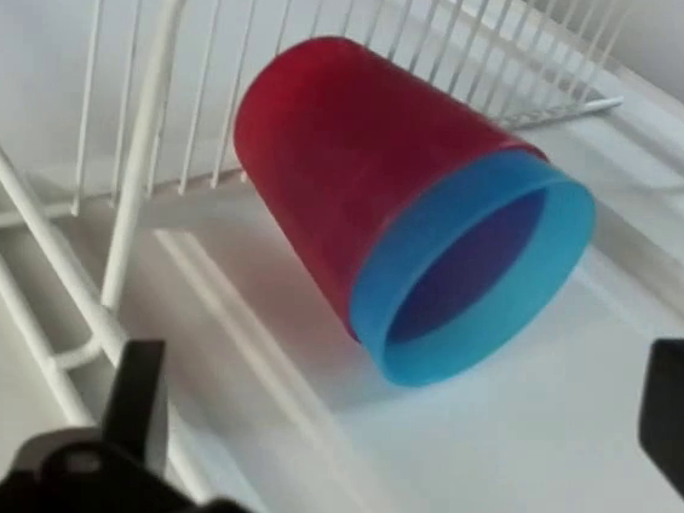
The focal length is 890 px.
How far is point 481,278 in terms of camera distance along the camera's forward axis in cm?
29.1

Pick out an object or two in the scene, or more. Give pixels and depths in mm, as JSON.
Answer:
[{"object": "pink cup", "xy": [365, 140], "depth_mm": 259}, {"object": "blue cup", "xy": [489, 345], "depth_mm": 291}]

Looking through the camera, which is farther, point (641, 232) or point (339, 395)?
point (641, 232)

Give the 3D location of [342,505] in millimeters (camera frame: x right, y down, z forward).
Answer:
(0, 69, 248)

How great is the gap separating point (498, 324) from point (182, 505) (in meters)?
0.203

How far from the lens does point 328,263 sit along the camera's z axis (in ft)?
0.849

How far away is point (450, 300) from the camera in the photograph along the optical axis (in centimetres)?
29.1

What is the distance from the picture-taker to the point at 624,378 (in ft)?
1.037

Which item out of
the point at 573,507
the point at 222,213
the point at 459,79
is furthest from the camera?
the point at 459,79

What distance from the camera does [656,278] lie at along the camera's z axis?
36.4 cm

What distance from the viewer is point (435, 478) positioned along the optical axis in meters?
0.263

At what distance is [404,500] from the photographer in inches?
10.02

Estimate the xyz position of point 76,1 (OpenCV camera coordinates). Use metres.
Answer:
(-0.136, -0.131, 0.443)

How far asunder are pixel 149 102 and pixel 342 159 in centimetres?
6.6

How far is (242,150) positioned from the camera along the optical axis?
30.5cm

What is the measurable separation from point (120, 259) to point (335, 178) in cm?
6.6

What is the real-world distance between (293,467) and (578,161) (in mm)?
232

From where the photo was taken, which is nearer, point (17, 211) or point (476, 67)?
point (17, 211)
